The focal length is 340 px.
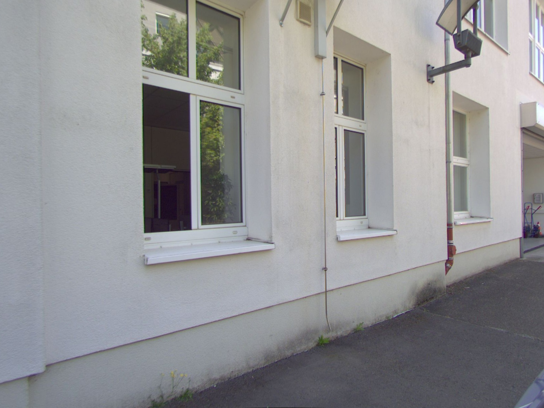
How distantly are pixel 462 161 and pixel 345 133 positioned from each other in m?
3.42

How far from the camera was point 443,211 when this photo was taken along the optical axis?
207 inches

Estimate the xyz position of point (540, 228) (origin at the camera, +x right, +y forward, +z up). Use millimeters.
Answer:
(10114, 12351, -884)

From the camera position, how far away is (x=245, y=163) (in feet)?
11.3

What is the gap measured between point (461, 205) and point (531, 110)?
10.9 feet

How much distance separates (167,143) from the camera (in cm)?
780

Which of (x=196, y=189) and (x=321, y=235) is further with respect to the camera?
(x=321, y=235)

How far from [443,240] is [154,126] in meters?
6.24

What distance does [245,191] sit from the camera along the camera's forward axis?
11.3 ft

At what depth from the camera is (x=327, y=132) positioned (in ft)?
11.9

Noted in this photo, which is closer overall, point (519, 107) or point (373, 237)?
point (373, 237)

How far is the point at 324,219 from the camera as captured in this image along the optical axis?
356 cm

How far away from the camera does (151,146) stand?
24.9ft

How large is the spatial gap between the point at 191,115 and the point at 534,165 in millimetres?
14980

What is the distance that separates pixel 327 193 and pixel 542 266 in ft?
20.8

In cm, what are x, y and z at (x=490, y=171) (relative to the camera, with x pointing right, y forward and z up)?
(461, 696, 67)

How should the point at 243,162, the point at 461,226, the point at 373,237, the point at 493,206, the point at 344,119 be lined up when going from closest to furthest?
the point at 243,162 < the point at 373,237 < the point at 344,119 < the point at 461,226 < the point at 493,206

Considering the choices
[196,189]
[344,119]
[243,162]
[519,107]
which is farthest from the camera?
[519,107]

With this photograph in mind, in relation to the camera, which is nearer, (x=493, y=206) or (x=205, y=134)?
(x=205, y=134)

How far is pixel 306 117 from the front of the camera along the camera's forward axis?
343 centimetres

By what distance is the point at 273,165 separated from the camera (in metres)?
3.15

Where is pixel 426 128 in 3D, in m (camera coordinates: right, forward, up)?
(2.29, 4.93, 1.09)

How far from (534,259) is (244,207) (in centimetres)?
782
